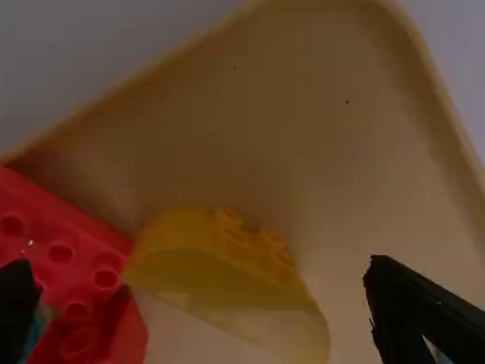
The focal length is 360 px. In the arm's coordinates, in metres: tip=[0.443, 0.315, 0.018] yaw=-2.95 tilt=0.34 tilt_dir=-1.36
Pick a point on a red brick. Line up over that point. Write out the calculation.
Red brick: pixel (19, 223)
Spot straight below the gripper: (202, 269)
Gap right in the picture ≈ -0.055 m
Gap up in the picture ≈ 0.011 m
Picture right, in the arm's axes = (cos(yaw), sin(yaw)) = (cos(-2.95), sin(-2.95)) = (-0.982, -0.190)
Picture up, in the arm's axes = (-sin(yaw), cos(yaw)) = (0.190, -0.982)
Move = gap right × picture right + gap up × picture up = -0.055 × (-0.982, -0.190) + 0.011 × (0.190, -0.982) = (0.056, 0.000) m
Target = tip + move = (0.443, 0.315) + (0.056, 0.000) = (0.499, 0.315) m
Length of the move = √(0.056² + 0.000²) = 0.056 m
Lined up to begin with (within 0.02 m)? 0.056 ≥ 0.02, so no
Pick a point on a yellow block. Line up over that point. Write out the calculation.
Yellow block: pixel (220, 268)
Spot straight below the gripper: (202, 269)
Gap right in the picture ≈ 0.005 m
Gap up in the picture ≈ 0.001 m
Picture right, in the arm's axes = (cos(yaw), sin(yaw)) = (cos(-2.95), sin(-2.95)) = (-0.982, -0.190)
Picture up, in the arm's axes = (-sin(yaw), cos(yaw)) = (0.190, -0.982)
Move = gap right × picture right + gap up × picture up = 0.005 × (-0.982, -0.190) + 0.001 × (0.190, -0.982) = (-0.005, -0.002) m
Target = tip + move = (0.443, 0.315) + (-0.005, -0.002) = (0.438, 0.313) m
Length of the move = √((-0.005)² + (-0.002)²) = 0.005 m
Lined up to begin with (within 0.02 m)? 0.005 < 0.02, so yes
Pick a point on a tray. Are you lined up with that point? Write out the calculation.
Tray: pixel (285, 108)
Spot straight below the gripper: (202, 269)
Gap right in the picture ≈ 0.029 m
Gap up in the picture ≈ 0.044 m
Picture right, in the arm's axes = (cos(yaw), sin(yaw)) = (cos(-2.95), sin(-2.95)) = (-0.982, -0.190)
Picture up, in the arm's axes = (-sin(yaw), cos(yaw)) = (0.190, -0.982)
Move = gap right × picture right + gap up × picture up = 0.029 × (-0.982, -0.190) + 0.044 × (0.190, -0.982) = (-0.020, -0.049) m
Target = tip + move = (0.443, 0.315) + (-0.020, -0.049) = (0.423, 0.266) m
Length of the move = √((-0.020)² + (-0.049)²) = 0.053 m
Lined up (within 0.02 m)? 0.053 ≥ 0.02, so no
